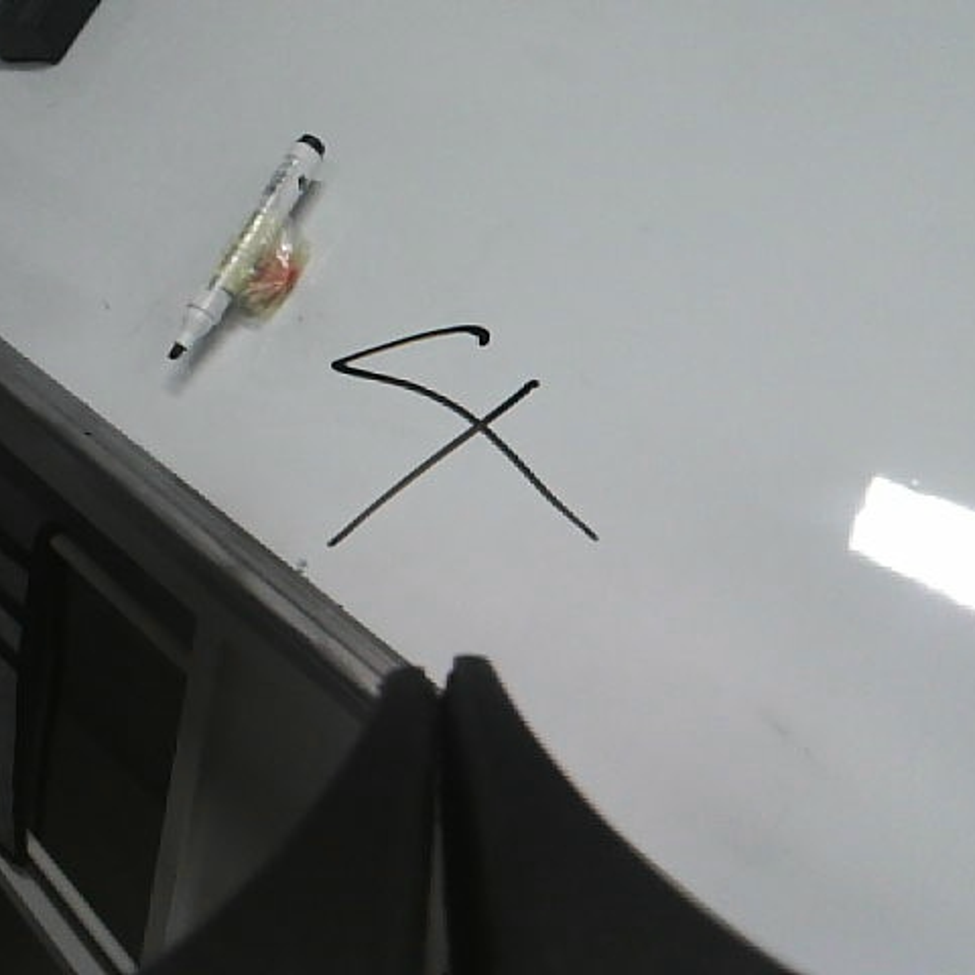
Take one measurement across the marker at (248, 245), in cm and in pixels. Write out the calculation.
Actual size ≈ 12.7 cm
Opposite edges: (176, 358), (318, 140)
Size in pixels = √((318 − 176)² + (358 − 140)²) = 260 px
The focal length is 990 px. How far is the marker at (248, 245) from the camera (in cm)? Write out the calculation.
Distance from the camera = focal length × actual size / size in pixels = 990 × 12.7 / 260 = 48.4 cm
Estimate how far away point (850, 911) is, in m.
0.285
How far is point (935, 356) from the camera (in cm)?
35.7
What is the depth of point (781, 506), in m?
0.349
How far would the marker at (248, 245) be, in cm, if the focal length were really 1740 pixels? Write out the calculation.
Distance from the camera = focal length × actual size / size in pixels = 1740 × 12.7 / 260 = 85.0 cm
